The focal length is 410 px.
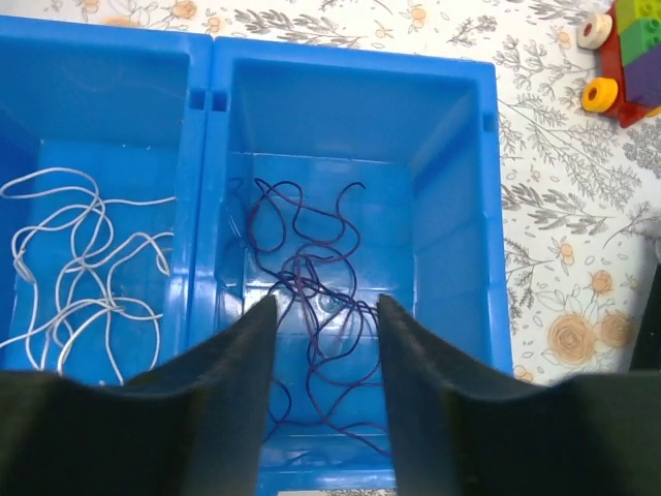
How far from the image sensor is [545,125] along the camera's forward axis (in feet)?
1.153

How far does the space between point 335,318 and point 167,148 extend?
176 mm

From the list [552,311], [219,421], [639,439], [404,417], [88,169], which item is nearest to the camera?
[639,439]

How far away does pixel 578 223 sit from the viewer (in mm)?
337

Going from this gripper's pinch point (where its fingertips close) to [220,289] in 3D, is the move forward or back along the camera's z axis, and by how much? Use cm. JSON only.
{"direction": "forward", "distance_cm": 3.8}

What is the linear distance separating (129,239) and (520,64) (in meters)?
0.358

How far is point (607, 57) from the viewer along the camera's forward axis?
13.89 inches

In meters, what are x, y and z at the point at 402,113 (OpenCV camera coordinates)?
(0.044, -0.087, 0.252)

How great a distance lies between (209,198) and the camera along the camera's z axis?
18.9 cm

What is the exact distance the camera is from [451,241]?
0.243 meters

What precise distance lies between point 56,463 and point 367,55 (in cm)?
22.2

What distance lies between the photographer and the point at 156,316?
0.276 m

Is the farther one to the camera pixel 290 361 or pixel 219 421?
pixel 290 361

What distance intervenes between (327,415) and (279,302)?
86 mm

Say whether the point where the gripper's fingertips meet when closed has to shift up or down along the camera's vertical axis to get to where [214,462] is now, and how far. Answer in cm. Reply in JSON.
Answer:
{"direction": "down", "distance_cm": 1.6}

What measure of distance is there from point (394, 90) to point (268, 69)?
7.1cm

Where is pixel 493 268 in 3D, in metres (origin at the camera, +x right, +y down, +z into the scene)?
(0.080, 0.008, 0.200)

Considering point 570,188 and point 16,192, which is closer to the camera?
point 16,192

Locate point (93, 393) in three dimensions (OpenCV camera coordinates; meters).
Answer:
(-0.023, 0.014, 0.039)

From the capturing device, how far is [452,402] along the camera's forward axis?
0.056m

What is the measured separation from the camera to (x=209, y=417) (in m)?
0.064

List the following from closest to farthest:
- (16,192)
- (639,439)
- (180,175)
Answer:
(639,439)
(180,175)
(16,192)

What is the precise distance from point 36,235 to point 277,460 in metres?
0.223

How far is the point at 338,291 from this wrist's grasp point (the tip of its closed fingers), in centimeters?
15.1

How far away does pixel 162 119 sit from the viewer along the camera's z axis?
25.9 cm

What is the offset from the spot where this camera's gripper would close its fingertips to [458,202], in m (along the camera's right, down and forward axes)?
(0.076, -0.049, 0.088)

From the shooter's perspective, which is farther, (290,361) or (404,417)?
(290,361)
